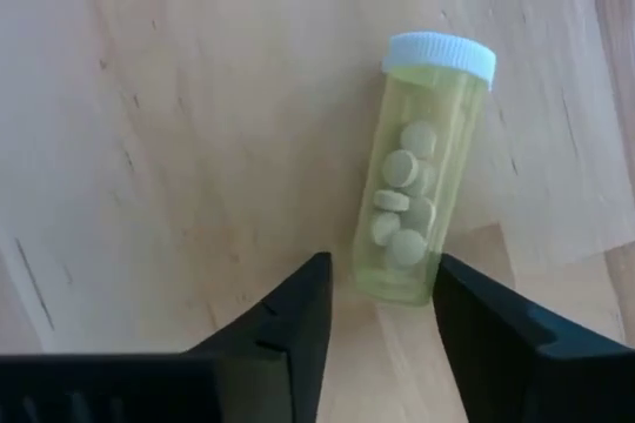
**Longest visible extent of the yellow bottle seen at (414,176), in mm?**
Roughly 64 mm.

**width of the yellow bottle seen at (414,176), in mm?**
Roughly 23 mm.

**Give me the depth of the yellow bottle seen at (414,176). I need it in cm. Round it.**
Roughly 9 cm.

